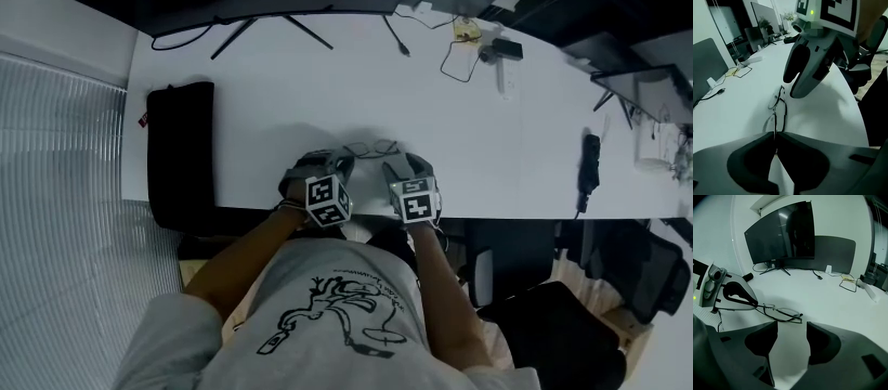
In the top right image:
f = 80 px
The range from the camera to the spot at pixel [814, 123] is 15.7 centimetres.
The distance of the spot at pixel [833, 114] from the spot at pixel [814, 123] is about 4.4 centimetres.
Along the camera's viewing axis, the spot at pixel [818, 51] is 10.0 centimetres out.
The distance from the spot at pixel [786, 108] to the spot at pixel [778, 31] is 136.1 centimetres.
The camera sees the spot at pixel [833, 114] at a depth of 16.2 centimetres.
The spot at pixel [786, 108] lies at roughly 19.1 centimetres from the camera.
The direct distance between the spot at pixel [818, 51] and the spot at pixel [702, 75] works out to 51.3 centimetres.
